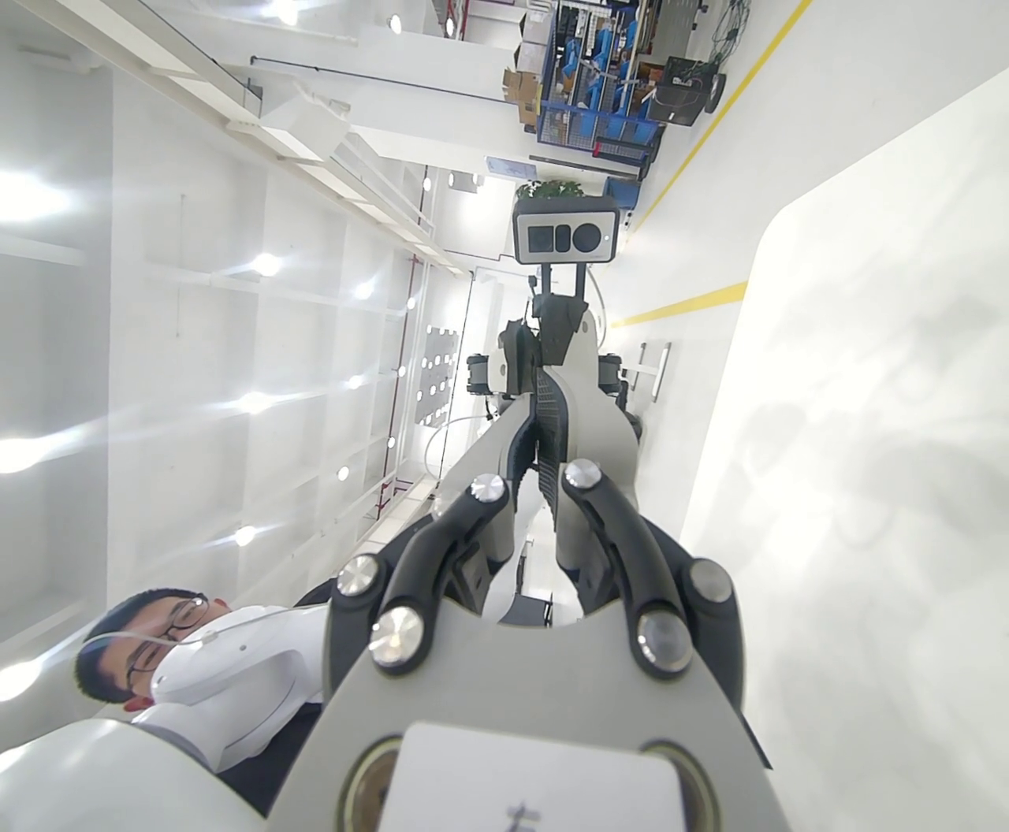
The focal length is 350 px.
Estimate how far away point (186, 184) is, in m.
4.11
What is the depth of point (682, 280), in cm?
279.0
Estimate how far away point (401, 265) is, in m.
7.68
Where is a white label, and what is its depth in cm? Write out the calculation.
Pixel: (457, 778)
Endpoints: (393, 777), (676, 777)
Size in pixels = 676 − 393 = 283 px
Actual size ≈ 3.7 cm
Depth = focal length × actual size ÷ size in pixels = 350 × 3.7 ÷ 283 = 4.6 cm
